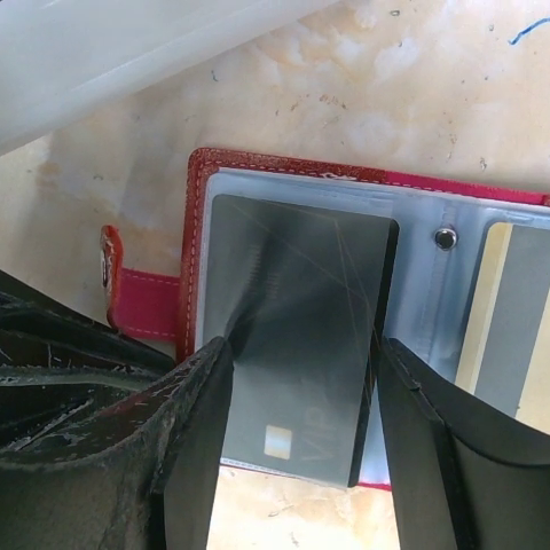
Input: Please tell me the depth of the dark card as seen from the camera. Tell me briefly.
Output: Approximately 14.9 cm.
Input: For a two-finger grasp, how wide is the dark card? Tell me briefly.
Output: 5.3 cm, roughly.
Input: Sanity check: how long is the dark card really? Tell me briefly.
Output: Around 8.7 cm, longest side.
